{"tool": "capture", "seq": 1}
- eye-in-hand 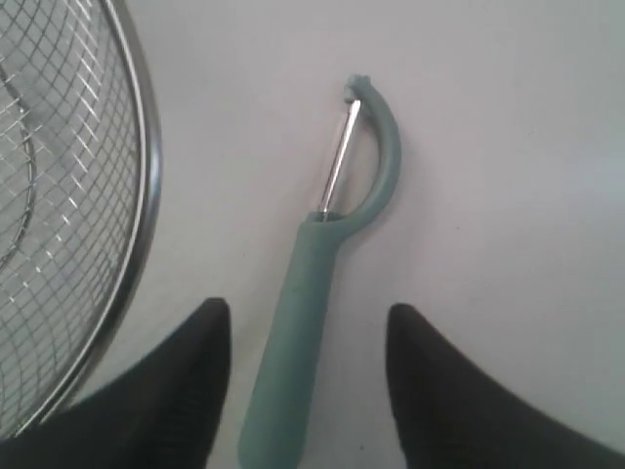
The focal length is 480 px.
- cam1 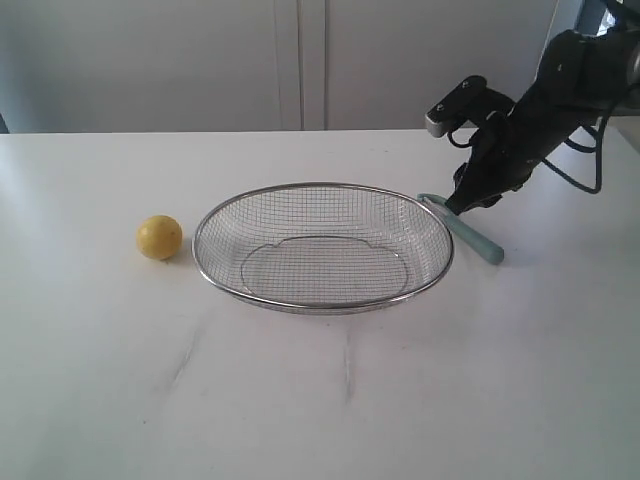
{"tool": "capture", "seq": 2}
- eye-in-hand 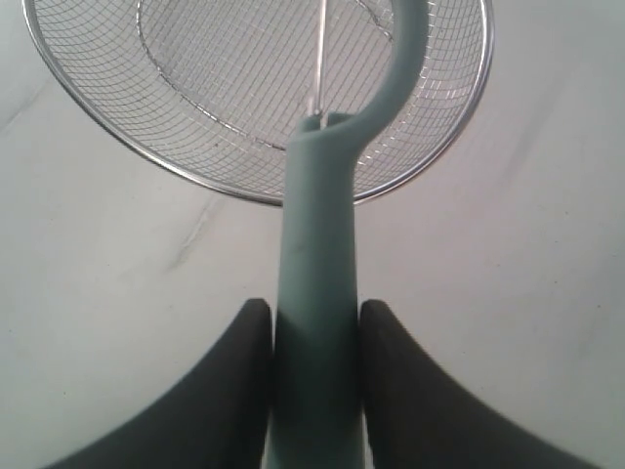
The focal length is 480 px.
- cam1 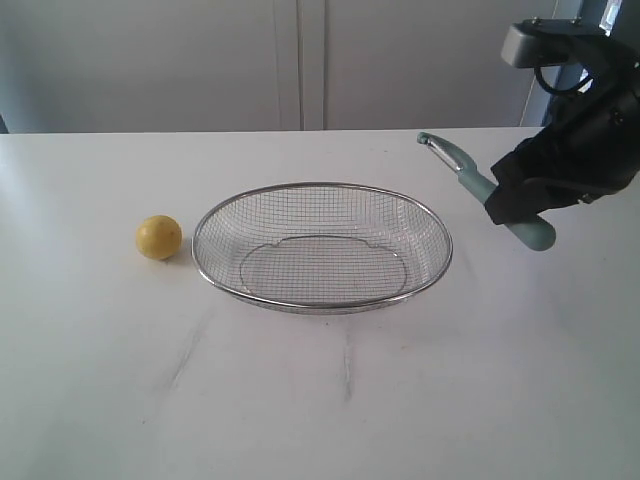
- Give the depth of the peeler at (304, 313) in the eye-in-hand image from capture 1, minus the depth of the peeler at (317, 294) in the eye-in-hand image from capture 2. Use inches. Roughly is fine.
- 3 inches
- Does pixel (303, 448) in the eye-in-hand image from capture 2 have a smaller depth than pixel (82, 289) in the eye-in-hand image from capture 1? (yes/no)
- Yes
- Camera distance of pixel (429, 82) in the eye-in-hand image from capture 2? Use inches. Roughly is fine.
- About 12 inches
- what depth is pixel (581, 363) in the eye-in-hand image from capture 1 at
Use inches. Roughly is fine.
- About 8 inches
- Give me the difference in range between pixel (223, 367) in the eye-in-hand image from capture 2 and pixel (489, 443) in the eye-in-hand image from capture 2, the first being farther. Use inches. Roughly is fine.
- About 1 inch
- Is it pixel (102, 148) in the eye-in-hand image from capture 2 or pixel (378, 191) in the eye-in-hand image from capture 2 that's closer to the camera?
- Pixel (378, 191) in the eye-in-hand image from capture 2
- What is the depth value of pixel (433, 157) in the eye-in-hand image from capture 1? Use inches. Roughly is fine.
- About 8 inches
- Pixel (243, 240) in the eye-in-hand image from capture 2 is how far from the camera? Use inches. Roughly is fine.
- About 13 inches
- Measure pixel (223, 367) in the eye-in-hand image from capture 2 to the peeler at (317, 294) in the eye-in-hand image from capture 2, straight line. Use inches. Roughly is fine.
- About 1 inch
